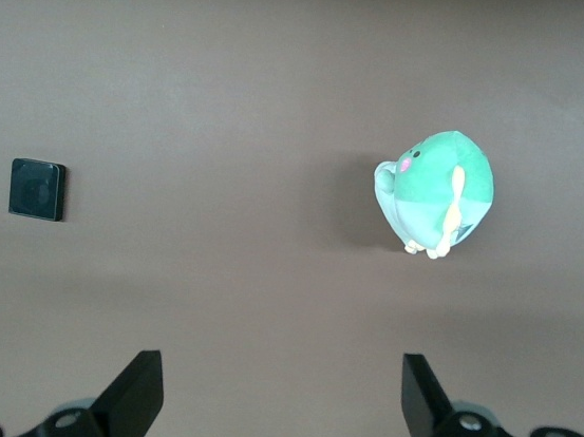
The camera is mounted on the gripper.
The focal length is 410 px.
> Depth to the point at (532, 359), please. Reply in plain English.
Depth: 585 mm.
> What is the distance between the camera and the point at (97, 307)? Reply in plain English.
It's roughly 642 mm from the lens.
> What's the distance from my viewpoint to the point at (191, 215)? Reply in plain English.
611 mm from the camera.
